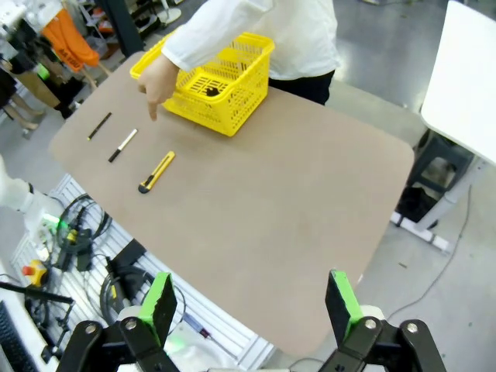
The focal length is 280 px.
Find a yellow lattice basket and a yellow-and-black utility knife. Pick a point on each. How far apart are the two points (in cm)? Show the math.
Yellow lattice basket: pixel (233, 96), depth ≈ 63.2 cm
Yellow-and-black utility knife: pixel (156, 173), depth ≈ 74.8 cm
Difference across the image ≈ 27.8 cm
Depth difference = 74.8 − 63.2 = 11.6 cm
Total distance = √(difference across the image² + depth difference²) = √(27.8² + 11.6²) = 30.1 cm
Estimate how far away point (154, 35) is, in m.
2.78
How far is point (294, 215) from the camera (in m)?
0.64
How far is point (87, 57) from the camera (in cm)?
221.1
